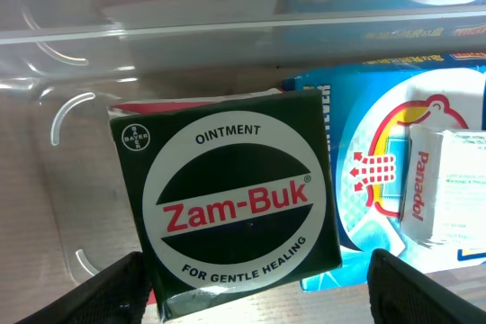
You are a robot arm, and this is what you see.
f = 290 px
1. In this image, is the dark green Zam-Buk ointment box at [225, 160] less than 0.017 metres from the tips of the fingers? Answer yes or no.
no
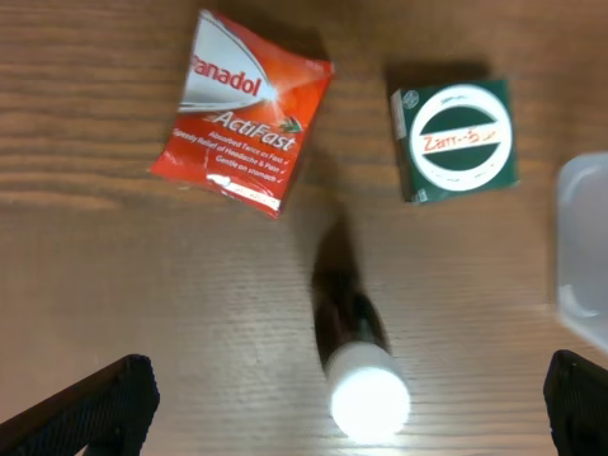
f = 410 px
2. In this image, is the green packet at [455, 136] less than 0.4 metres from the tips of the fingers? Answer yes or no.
yes
